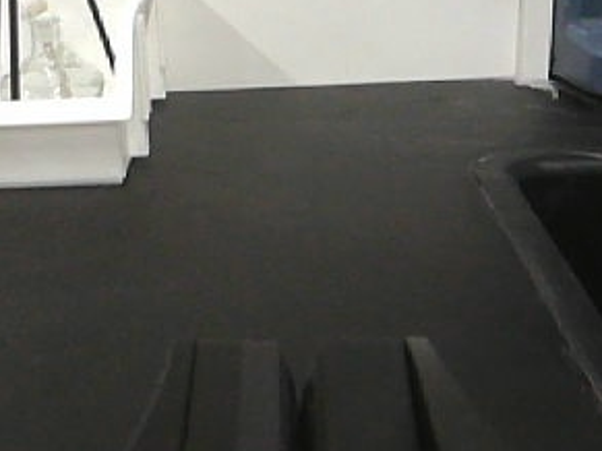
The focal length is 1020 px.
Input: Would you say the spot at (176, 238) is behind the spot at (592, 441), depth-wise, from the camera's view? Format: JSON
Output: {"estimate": true}
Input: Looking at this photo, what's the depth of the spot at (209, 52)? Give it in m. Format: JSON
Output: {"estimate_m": 0.897}
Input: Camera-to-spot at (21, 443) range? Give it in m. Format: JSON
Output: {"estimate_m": 0.449}
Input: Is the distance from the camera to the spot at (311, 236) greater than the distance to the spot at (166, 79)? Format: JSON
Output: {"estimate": false}
